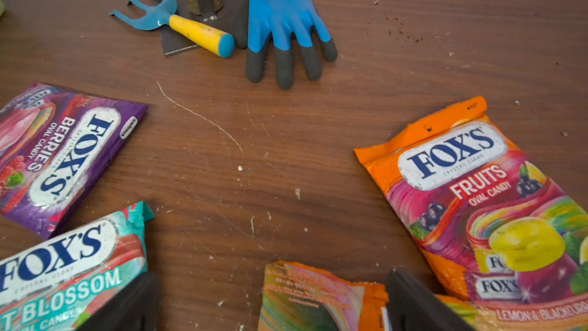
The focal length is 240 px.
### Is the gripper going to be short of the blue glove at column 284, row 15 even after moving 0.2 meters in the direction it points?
yes

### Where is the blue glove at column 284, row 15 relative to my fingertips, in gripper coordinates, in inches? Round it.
right by 1 / up by 4 / forward by 11

